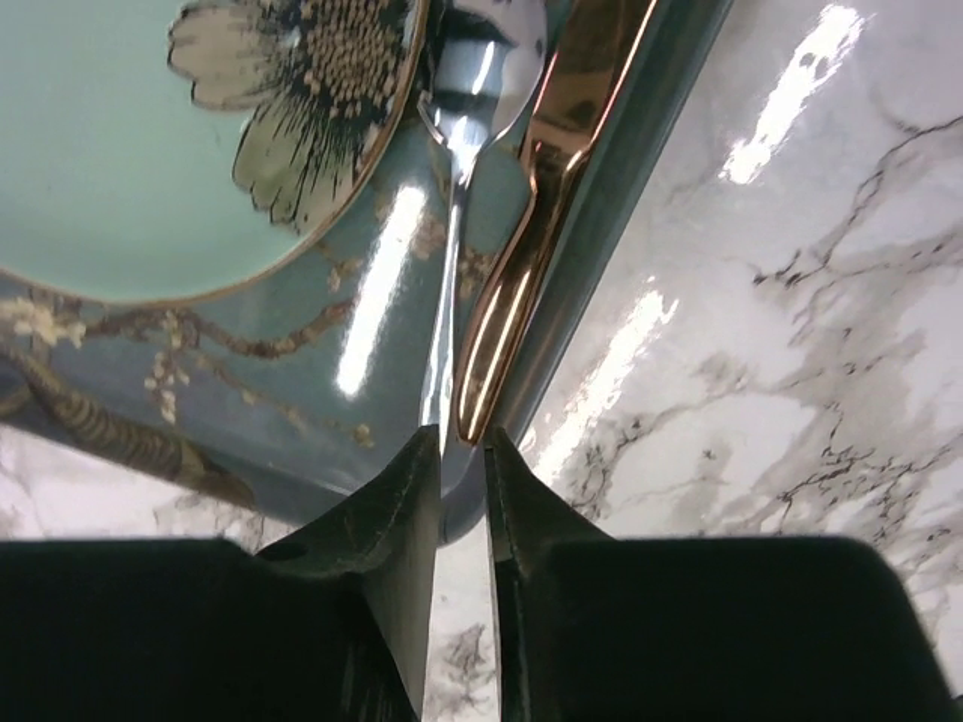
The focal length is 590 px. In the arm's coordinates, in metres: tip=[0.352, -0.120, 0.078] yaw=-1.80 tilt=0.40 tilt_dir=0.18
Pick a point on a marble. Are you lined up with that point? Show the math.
Marble: at (760, 379)
Going straight down, the gripper lands at: (495, 341)
Error right in the image ≈ 0.090 m
Error up in the image ≈ -0.013 m
Image right, in the arm's axes = (cos(yaw), sin(yaw)) = (cos(-1.80), sin(-1.80)) = (-0.227, -0.974)
Image up, in the arm's axes = (-sin(yaw), cos(yaw)) = (0.974, -0.227)
Move = error right · image right + error up · image up = 0.090 · (-0.227, -0.974) + (-0.013) · (0.974, -0.227) = (-0.033, -0.085) m
New position = tip + move = (0.352, -0.120) + (-0.033, -0.085) = (0.319, -0.205) m
Distance to move = √((-0.033)² + (-0.085)²) = 0.091 m
Lined up (within 0.02 m)? 0.091 ≥ 0.02, so no
